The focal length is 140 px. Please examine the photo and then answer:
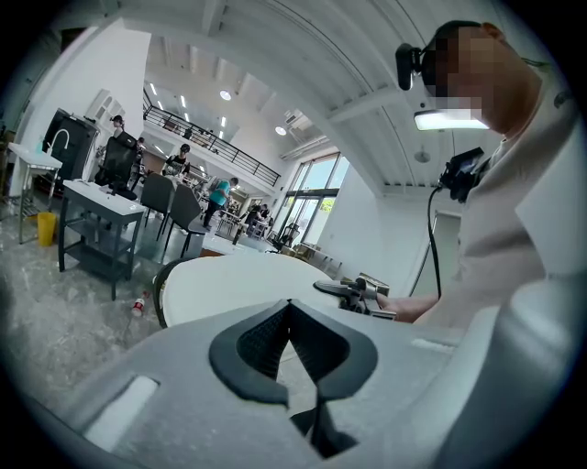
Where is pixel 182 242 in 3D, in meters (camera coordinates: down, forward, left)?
(0.173, 2.008, 1.868)

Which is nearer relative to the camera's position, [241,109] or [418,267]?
[418,267]

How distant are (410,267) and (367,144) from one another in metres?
2.18

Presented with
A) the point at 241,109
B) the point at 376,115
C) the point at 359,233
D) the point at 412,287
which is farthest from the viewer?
the point at 241,109

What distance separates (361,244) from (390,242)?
58.9 centimetres

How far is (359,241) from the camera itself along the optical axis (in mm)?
2794

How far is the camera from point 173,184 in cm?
129.2

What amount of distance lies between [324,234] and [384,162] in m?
2.21

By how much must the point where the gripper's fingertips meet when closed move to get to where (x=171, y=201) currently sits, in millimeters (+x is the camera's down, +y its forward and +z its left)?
(-418, 1228, 1454)

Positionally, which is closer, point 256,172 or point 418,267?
point 418,267

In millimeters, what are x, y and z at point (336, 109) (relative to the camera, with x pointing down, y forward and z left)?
(-1674, 1466, -608)

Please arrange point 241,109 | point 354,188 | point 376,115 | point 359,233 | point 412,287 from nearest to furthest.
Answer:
point 376,115 → point 412,287 → point 359,233 → point 354,188 → point 241,109

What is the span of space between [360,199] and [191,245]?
3.73 m

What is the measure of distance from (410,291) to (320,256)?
1.92 meters

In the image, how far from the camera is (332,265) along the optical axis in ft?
8.62

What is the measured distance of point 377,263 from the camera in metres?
2.33

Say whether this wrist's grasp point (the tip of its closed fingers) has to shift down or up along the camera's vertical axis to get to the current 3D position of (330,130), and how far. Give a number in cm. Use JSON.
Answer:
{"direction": "up", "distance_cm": 149.0}

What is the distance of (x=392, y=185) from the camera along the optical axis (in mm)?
2450

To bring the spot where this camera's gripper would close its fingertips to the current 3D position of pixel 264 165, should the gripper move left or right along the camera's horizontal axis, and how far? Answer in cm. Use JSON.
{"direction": "left", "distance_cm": 135.2}

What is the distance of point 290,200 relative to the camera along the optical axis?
603.9 cm

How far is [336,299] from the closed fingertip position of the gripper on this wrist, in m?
0.23

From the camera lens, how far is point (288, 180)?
6450mm

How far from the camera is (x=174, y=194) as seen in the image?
1.20m

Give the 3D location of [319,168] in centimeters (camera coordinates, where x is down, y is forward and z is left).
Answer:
(-267.1, 538.2, -117.1)

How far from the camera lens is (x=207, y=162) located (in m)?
5.56

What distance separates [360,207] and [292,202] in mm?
3302

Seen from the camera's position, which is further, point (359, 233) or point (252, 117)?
point (252, 117)
